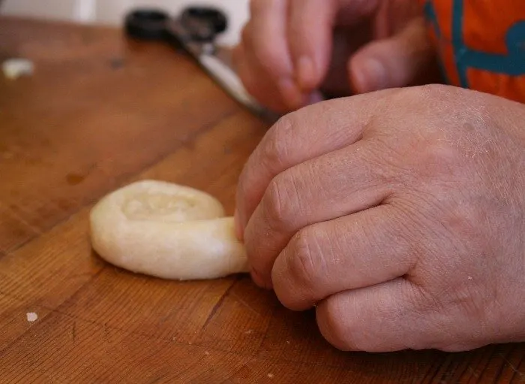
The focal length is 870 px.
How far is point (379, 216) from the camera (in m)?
0.247
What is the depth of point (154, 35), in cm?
51.9
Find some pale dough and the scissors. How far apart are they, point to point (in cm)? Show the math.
Pale dough: at (166, 233), depth ≈ 28.8 cm
Scissors: at (193, 43), depth ≈ 48.2 cm
Difference across the image ≈ 9.7 cm
Depth difference = 48.2 - 28.8 = 19.4 cm
Straight-line distance = √(difference across the image² + depth difference²) = √(9.7² + 19.4²) = 21.7 cm
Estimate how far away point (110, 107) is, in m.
0.404
